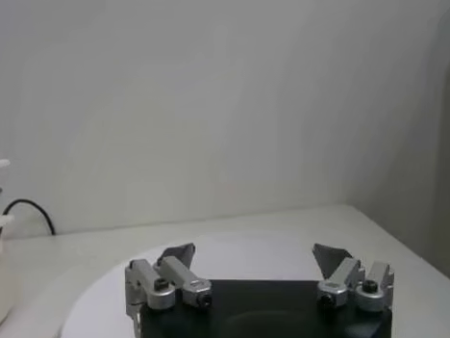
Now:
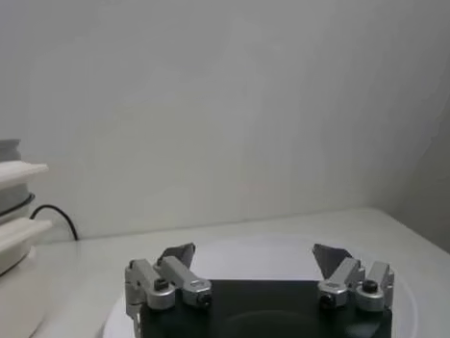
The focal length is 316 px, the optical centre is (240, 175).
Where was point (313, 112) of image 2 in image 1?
[289, 109]
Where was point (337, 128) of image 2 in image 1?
[313, 126]
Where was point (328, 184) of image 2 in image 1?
[303, 181]
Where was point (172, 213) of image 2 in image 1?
[149, 208]
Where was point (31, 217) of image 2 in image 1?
[3, 211]
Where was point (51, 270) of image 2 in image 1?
[23, 264]
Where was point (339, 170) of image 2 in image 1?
[314, 168]
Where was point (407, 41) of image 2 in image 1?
[381, 41]
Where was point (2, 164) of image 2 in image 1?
out of view
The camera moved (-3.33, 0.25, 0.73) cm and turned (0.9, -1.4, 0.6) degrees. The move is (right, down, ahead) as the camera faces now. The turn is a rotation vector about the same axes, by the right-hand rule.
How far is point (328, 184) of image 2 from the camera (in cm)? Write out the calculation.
Match in image 1: (303, 181)
Lens distortion: small
Without the rotation = (303, 181) rotated by (-0.9, 1.4, -0.6) degrees = (311, 185)
Disparity in x = 311 − 328 = -17 px
Pixels from centre = 311 − 240 = 71 px
Depth = (focal length × move right − pixels from centre × move ahead) / disparity = (316 × (-3.33) − 71 × 0.73) / (-17) = (-1052.28 − 51.83) / (-17) = -1104.11 / (-17) = 64.9 cm
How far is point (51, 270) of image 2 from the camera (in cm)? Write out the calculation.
Match in image 1: (23, 264)
Lens distortion: small
Without the rotation = (23, 264) rotated by (-0.9, 1.4, -0.6) degrees = (34, 270)
Disparity in x = 34 − 51 = -17 px
Pixels from centre = 34 − 240 = -206 px
Depth = (focal length × move right − pixels from centre × move ahead) / disparity = (316 × (-3.33) − (-206) × 0.73) / (-17) = (-1052.28 − (-150.38)) / (-17) = -901.9 / (-17) = 53.1 cm
